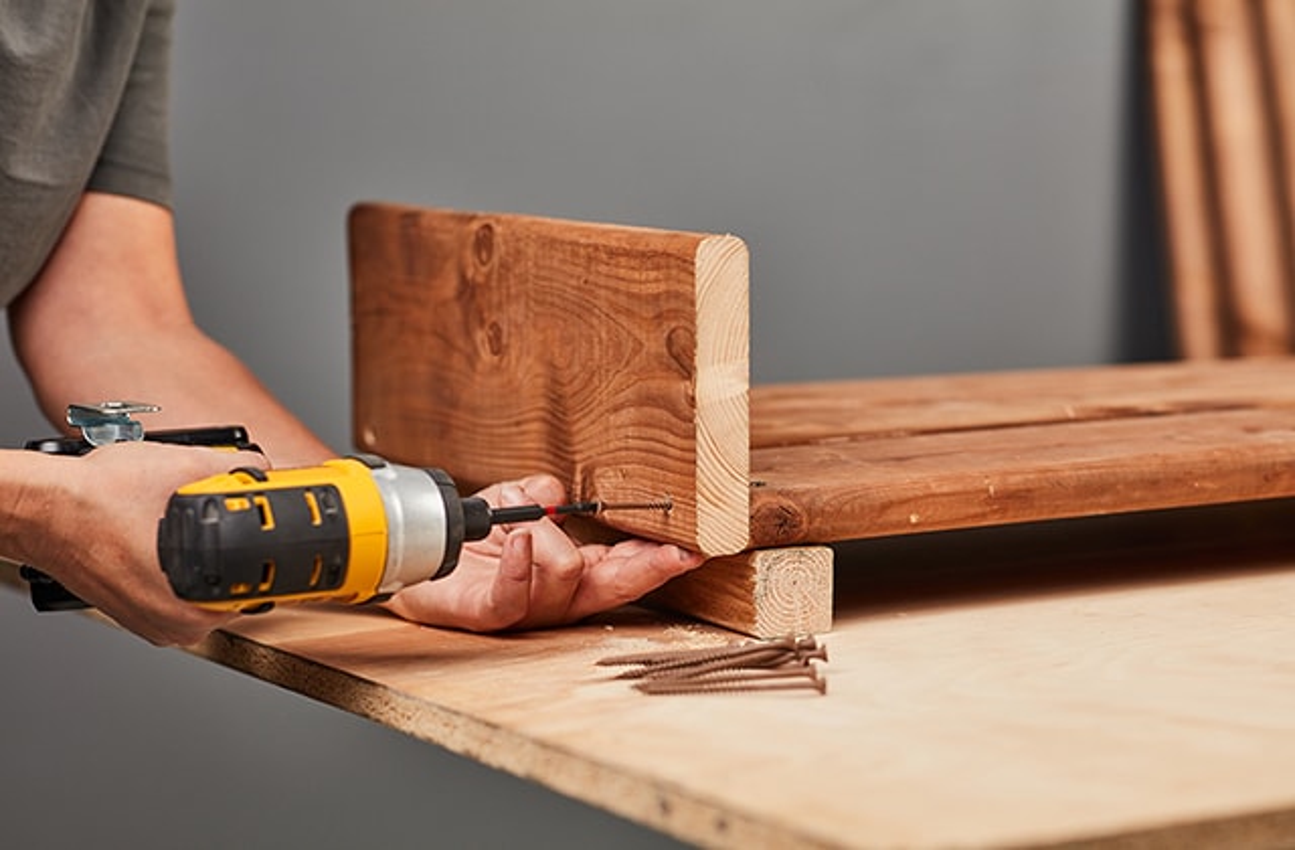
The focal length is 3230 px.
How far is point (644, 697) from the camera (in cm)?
143.1
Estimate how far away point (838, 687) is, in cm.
145.2
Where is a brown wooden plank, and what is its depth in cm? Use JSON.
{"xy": [557, 359], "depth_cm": 165.0}
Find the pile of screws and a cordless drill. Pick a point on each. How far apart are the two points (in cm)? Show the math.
Pile of screws: at (727, 668), depth ≈ 147.5 cm
Cordless drill: at (328, 533), depth ≈ 141.2 cm
Gap in the image plane ≈ 18.7 cm
Depth gap = 147.5 − 141.2 = 6.3 cm
Distance = √(gap in the image plane² + depth gap²) = √(18.7² + 6.3²) = 19.7 cm
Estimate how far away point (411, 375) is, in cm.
182.8
